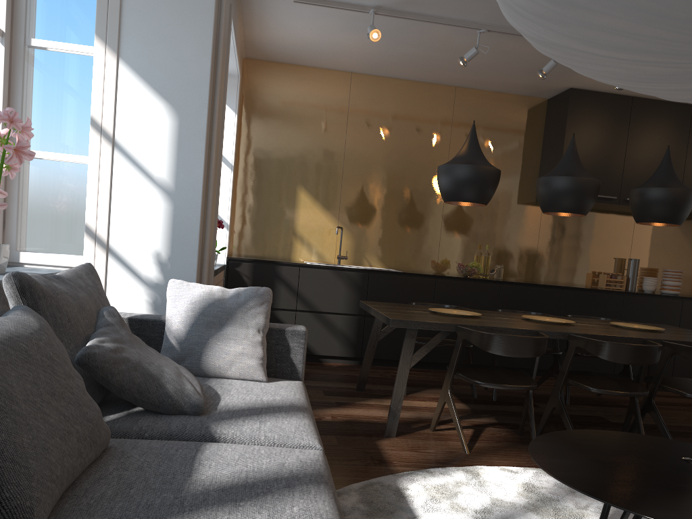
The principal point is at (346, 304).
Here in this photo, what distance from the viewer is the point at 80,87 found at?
63.9 feet

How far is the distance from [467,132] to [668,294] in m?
2.58

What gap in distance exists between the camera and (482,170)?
12.2 ft

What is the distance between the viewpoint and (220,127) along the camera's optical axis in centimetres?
384

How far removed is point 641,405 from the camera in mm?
3717

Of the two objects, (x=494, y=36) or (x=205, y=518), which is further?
(x=494, y=36)

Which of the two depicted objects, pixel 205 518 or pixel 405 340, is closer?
pixel 205 518

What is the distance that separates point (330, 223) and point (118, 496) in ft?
15.9

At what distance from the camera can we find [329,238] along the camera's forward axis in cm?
603

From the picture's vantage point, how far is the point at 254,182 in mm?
5874

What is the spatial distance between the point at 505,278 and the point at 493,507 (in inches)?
162

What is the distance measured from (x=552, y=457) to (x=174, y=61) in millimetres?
2537

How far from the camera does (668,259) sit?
6.57 m

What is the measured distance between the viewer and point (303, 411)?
7.48 ft

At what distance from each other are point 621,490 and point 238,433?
113cm

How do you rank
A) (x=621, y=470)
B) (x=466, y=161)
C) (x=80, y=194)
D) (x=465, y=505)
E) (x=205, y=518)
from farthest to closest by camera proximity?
(x=80, y=194) > (x=466, y=161) > (x=465, y=505) > (x=621, y=470) > (x=205, y=518)

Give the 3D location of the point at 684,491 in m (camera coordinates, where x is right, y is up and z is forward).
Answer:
(0.92, -0.51, 1.61)

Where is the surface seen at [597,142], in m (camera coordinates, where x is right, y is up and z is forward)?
(2.45, 1.58, 5.82)

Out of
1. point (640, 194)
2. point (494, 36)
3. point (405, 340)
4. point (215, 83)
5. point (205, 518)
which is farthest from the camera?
point (494, 36)

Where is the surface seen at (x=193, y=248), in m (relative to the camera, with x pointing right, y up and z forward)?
(-0.79, 0.29, 3.10)

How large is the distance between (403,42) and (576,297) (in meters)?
2.82

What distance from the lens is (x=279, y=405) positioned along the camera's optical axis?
2.28 metres

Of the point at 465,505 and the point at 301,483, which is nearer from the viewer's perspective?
the point at 301,483
